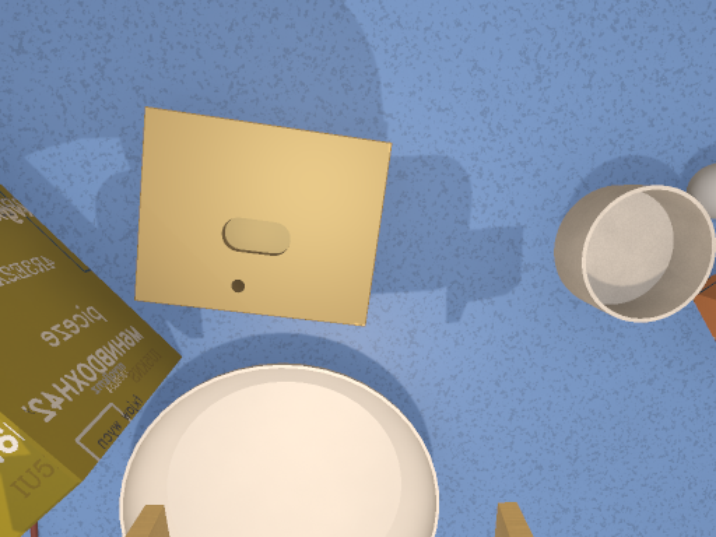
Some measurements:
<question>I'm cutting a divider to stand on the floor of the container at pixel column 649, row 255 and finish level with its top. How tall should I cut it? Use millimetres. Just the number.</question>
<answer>21</answer>
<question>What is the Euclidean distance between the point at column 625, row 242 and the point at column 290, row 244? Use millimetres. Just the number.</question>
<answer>148</answer>
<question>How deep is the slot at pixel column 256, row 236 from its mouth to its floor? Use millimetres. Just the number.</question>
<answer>6</answer>
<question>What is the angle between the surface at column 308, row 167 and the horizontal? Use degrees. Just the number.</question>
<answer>0</answer>
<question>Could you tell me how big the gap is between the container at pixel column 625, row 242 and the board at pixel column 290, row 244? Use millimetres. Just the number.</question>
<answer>81</answer>
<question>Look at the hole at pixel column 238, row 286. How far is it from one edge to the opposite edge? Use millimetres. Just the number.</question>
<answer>5</answer>
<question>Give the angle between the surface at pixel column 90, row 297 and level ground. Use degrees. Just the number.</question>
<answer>90</answer>
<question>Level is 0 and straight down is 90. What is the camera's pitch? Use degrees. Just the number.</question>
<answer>78</answer>
